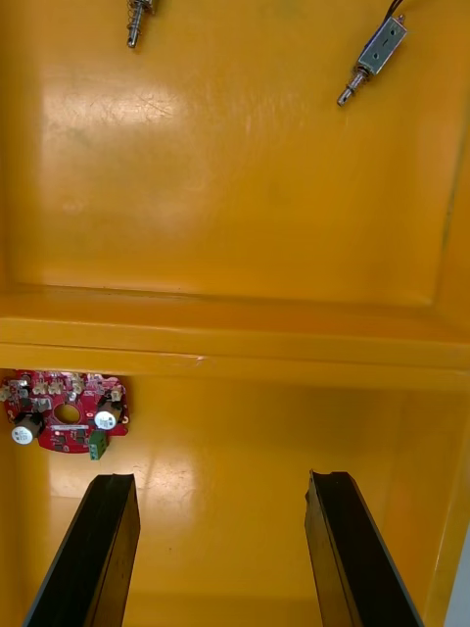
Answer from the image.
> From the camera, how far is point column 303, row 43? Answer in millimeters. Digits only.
235
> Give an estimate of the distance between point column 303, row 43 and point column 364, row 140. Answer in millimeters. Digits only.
70
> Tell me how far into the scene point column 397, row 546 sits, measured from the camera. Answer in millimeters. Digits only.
292
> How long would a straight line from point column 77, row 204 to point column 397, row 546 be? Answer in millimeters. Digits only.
344
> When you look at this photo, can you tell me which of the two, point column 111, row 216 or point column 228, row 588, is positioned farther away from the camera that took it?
point column 228, row 588
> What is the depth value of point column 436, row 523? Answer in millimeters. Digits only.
245
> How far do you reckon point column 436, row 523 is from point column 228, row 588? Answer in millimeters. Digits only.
189
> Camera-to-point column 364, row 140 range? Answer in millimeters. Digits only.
248
